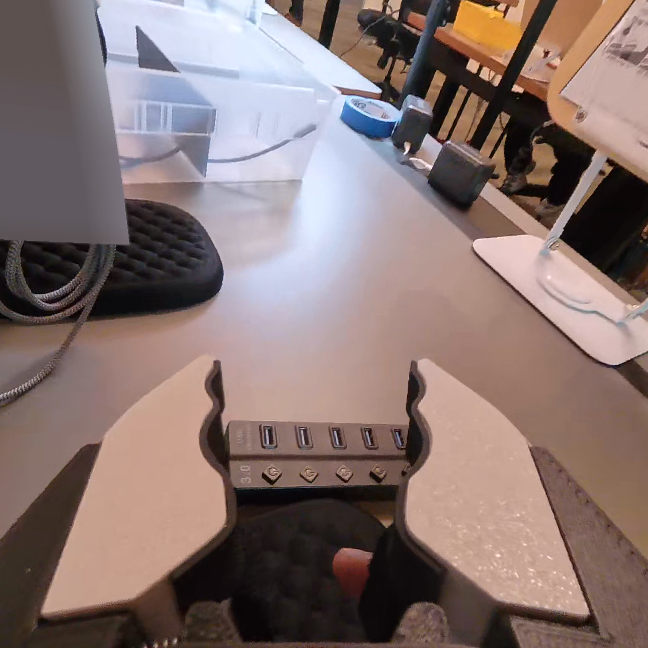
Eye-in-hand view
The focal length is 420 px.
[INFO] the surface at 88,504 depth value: 0.071 meters
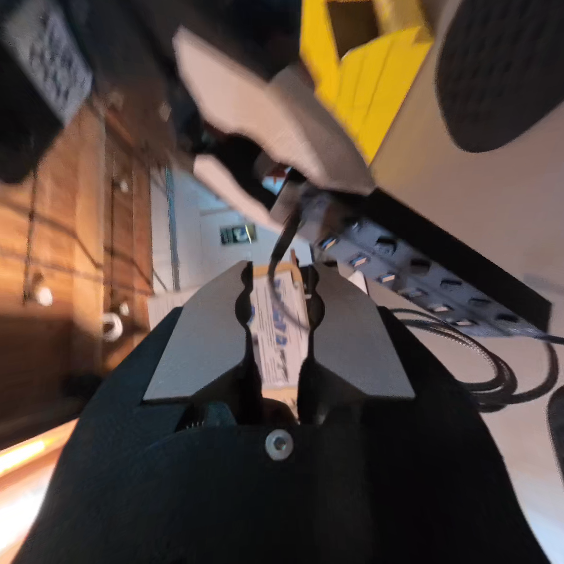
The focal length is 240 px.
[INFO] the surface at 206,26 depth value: 0.077 meters
